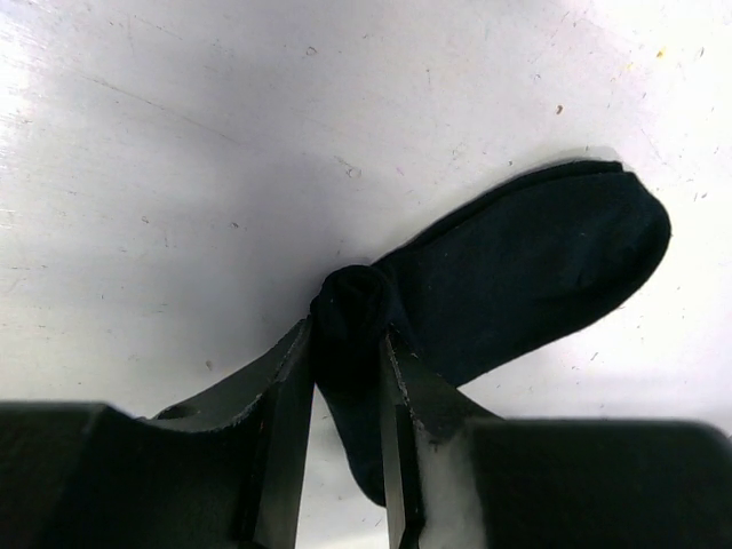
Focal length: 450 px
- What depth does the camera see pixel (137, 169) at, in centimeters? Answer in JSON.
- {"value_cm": 10.4}
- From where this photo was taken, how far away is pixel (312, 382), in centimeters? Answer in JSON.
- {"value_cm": 14.0}
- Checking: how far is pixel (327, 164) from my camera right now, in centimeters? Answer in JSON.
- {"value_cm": 12.3}
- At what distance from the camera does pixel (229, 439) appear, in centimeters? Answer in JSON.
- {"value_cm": 5.6}
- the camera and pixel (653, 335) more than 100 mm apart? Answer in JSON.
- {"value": true}
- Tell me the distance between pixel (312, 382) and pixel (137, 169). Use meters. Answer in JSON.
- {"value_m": 0.078}
